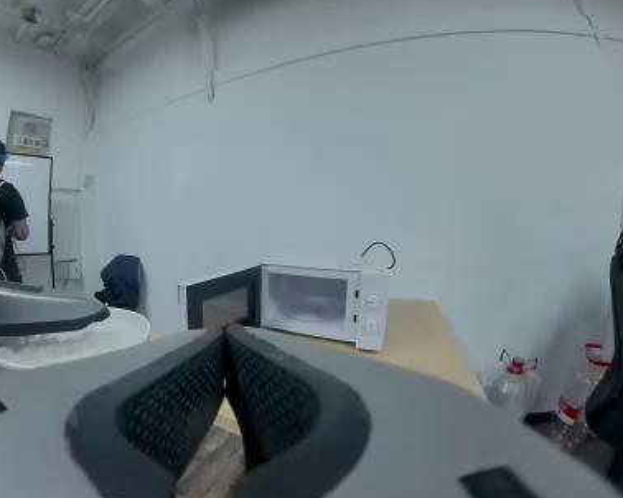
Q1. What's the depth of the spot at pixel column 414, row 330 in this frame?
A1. 91cm

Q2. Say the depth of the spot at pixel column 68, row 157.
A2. 154cm

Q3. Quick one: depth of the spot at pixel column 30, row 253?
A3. 116cm

